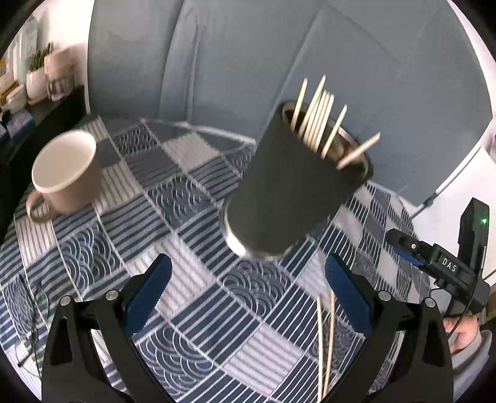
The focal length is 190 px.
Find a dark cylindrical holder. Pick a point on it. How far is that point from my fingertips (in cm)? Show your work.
Where the fingertips would meet: pixel (246, 251), depth ≈ 13.1 cm
Dark cylindrical holder: pixel (288, 191), depth ≈ 15.2 cm
Ahead = object depth - fingertip depth = 15.2 - 13.1 = 2.1 cm
Right of the fingertips ≈ 3.4 cm
Down from the fingertips ≈ -4.4 cm
Total distance = √(ahead² + right² + down²) = √(2.1² + 3.4² + (-4.4)²) = 5.9 cm
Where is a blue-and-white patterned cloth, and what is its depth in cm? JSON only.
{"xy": [229, 332], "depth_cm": 17.2}
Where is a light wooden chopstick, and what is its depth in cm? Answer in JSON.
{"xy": [374, 139], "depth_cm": 15.8}
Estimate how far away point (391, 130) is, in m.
0.33
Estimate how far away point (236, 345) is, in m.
0.17
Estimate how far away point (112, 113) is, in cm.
29.3
